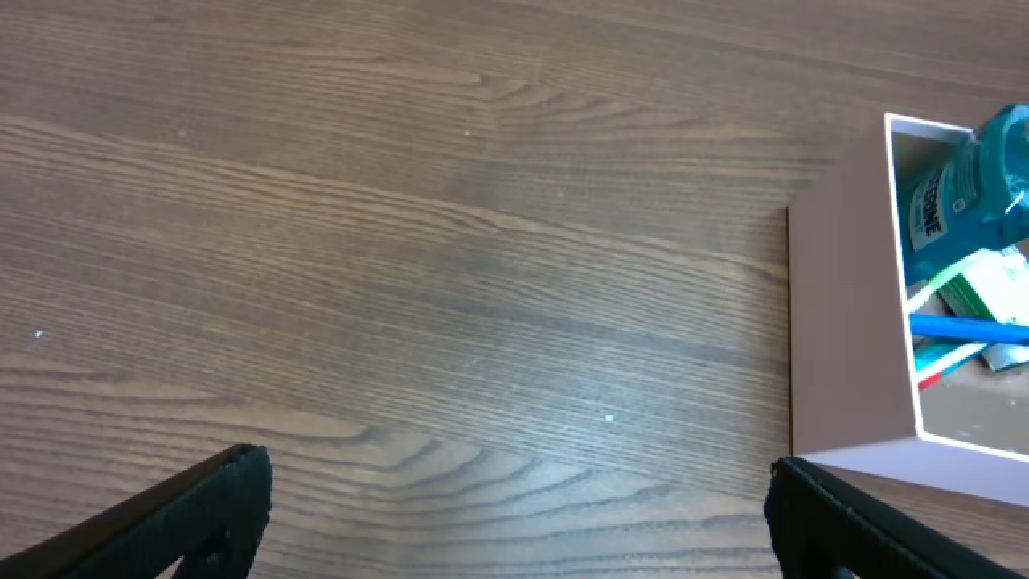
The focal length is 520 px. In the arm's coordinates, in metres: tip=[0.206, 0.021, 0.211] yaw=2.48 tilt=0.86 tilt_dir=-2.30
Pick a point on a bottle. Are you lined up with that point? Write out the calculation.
Bottle: pixel (967, 201)
Going straight down, the gripper lands at: (481, 500)
Offset right in the image ~ 0.238 m
Offset up in the image ~ 0.139 m
Image right, in the arm's axes = (cos(yaw), sin(yaw)) = (cos(2.48), sin(2.48)) = (-0.789, 0.614)
Image up, in the arm's axes = (-sin(yaw), cos(yaw)) = (-0.614, -0.789)
Move = offset right * image right + offset up * image up = 0.238 * (-0.789, 0.614) + 0.139 * (-0.614, -0.789) = (-0.273, 0.036) m
Target = tip + move = (0.206, 0.021) + (-0.273, 0.036) = (-0.067, 0.057) m
Distance to move = sqrt((-0.273)**2 + 0.036**2) = 0.275 m
Lined up (within 0.02 m)? 0.275 >= 0.02, so no
